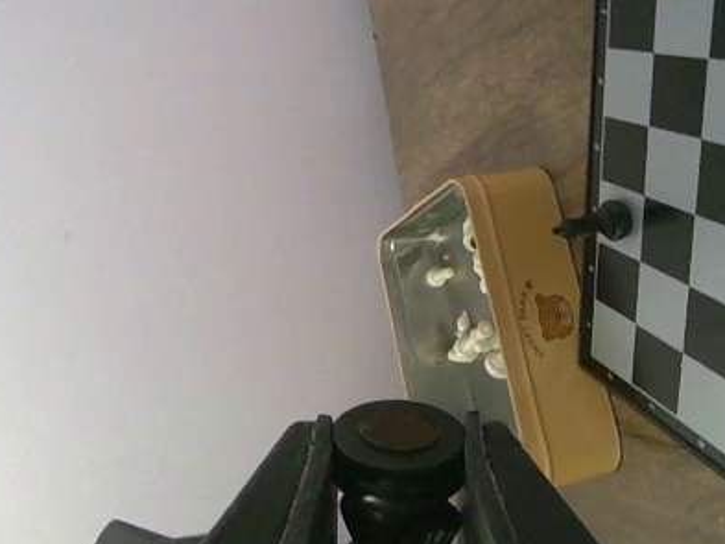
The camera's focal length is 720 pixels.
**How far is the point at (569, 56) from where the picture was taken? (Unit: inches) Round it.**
The point at (569, 56) has a depth from the camera of 15 in.

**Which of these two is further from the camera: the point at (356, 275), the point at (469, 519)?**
Of the two, the point at (356, 275) and the point at (469, 519), the farther is the point at (356, 275).

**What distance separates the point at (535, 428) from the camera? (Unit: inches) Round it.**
The photo places the point at (535, 428) at a depth of 15 in.

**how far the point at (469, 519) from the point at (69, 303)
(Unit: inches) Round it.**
distance from the point at (469, 519) to the point at (69, 303) is roughly 25 in

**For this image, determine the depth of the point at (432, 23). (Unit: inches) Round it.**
Seen from the camera, the point at (432, 23) lies at a depth of 21 in.

